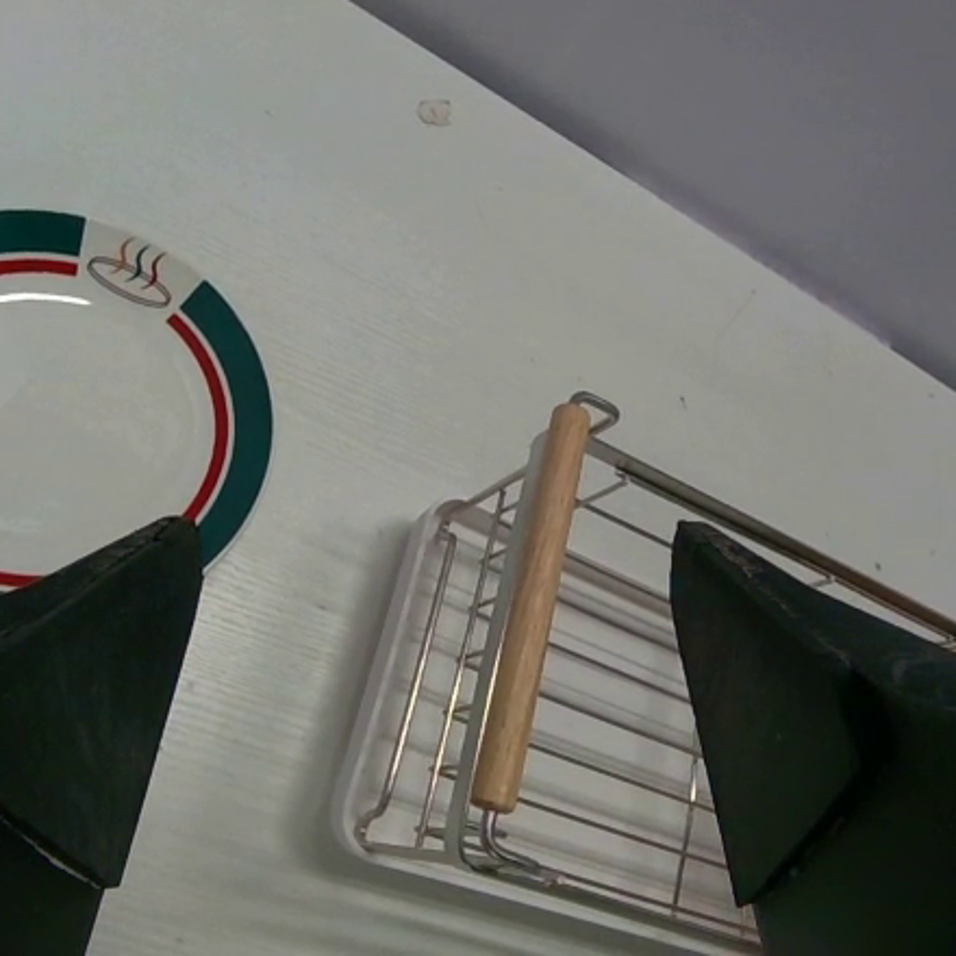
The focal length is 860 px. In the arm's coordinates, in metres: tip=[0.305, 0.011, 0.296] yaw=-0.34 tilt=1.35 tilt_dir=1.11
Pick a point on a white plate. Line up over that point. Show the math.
White plate: pixel (16, 385)
Spot straight below the gripper: (142, 714)
Gap right in the image: about -0.080 m
Gap up in the image: about 0.137 m
Image right, in the arm's axes = (cos(yaw), sin(yaw)) = (cos(-0.34), sin(-0.34)) = (0.943, -0.333)
Image up, in the arm's axes = (-sin(yaw), cos(yaw)) = (0.333, 0.943)
Move = gap right * image right + gap up * image up = -0.080 * (0.943, -0.333) + 0.137 * (0.333, 0.943) = (-0.030, 0.156) m
Target = tip + move = (0.305, 0.011) + (-0.030, 0.156) = (0.275, 0.167) m
Length of the move = sqrt((-0.030)^2 + 0.156^2) = 0.159 m
Lined up before moving (within 0.02 m)? 0.159 >= 0.02, so no
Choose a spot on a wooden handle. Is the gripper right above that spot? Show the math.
Wooden handle: pixel (500, 770)
Spot straight below the gripper: (142, 714)
Gap right in the image: about 0.077 m
Gap up in the image: about -0.030 m
Image right, in the arm's axes = (cos(yaw), sin(yaw)) = (cos(-0.34), sin(-0.34)) = (0.943, -0.333)
Image up, in the arm's axes = (-sin(yaw), cos(yaw)) = (0.333, 0.943)
Move = gap right * image right + gap up * image up = 0.077 * (0.943, -0.333) + (-0.030) * (0.333, 0.943) = (0.063, -0.054) m
Target = tip + move = (0.305, 0.011) + (0.063, -0.054) = (0.368, -0.043) m
Length of the move = sqrt(0.063^2 + (-0.054)^2) = 0.083 m
Lined up (within 0.02 m)? 0.083 >= 0.02, so no
